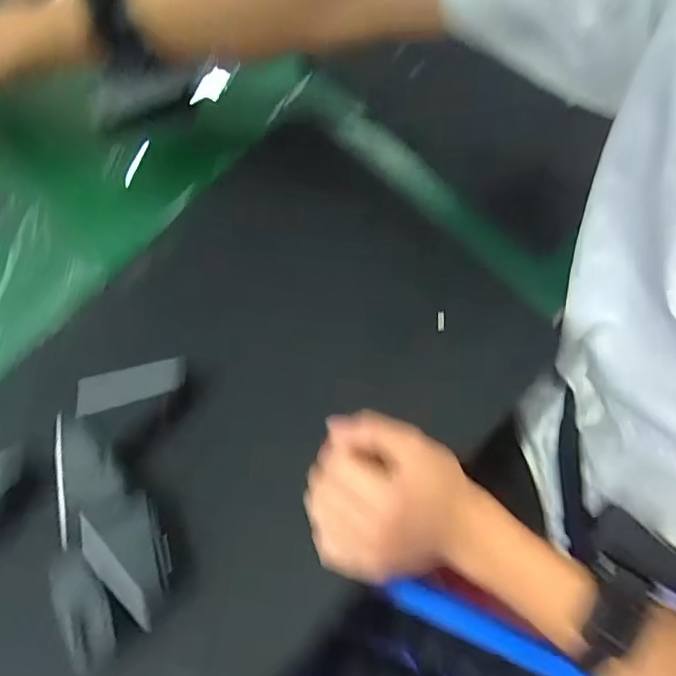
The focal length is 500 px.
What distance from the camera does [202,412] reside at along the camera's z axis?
0.41m

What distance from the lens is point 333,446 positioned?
341mm

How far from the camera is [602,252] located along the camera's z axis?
35.4cm

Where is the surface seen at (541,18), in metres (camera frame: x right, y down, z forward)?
(0.105, -0.164, 0.255)

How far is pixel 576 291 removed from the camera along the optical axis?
1.289ft

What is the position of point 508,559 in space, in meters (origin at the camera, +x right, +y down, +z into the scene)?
(0.111, 0.144, 0.323)

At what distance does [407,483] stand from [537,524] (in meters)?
0.26

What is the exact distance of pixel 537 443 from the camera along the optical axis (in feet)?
1.64

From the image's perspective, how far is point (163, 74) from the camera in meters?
0.35

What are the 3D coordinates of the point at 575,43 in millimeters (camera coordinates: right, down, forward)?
(124, -153, 259)

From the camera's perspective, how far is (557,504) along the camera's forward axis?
1.621 feet

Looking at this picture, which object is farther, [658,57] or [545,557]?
[545,557]

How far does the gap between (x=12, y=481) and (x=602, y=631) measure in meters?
0.39

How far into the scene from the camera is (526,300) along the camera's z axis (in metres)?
0.46

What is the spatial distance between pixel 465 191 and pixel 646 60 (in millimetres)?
166

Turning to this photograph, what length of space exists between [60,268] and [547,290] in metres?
0.43

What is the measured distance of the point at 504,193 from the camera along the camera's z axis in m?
0.40

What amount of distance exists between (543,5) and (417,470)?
0.889 ft

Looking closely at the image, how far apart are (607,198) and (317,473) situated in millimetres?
263

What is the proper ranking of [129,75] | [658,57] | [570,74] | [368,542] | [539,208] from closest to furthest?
1. [658,57]
2. [570,74]
3. [368,542]
4. [129,75]
5. [539,208]

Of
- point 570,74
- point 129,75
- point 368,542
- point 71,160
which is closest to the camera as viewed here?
point 570,74

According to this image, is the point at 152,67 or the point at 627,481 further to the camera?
the point at 627,481

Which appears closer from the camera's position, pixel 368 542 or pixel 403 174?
pixel 368 542
